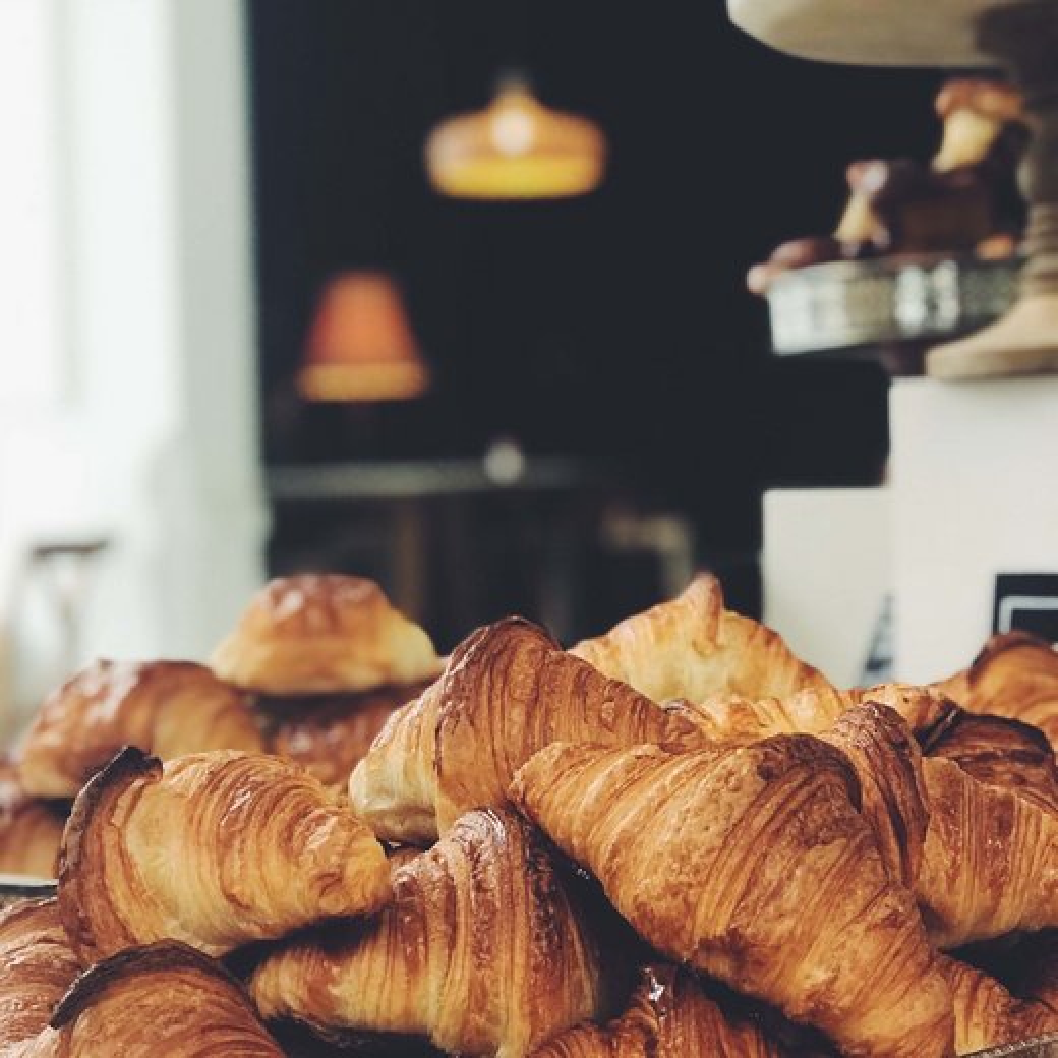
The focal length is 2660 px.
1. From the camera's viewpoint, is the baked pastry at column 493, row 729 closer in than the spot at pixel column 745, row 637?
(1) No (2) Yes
2
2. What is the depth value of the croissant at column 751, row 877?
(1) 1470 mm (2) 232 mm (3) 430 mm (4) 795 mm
4
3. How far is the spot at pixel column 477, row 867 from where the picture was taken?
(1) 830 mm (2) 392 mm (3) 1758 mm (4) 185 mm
1
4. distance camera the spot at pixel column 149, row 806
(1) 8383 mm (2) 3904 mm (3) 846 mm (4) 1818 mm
3
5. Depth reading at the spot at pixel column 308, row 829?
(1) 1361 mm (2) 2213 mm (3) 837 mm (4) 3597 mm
3
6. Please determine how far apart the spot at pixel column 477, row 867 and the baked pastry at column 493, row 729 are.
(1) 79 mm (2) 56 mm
2
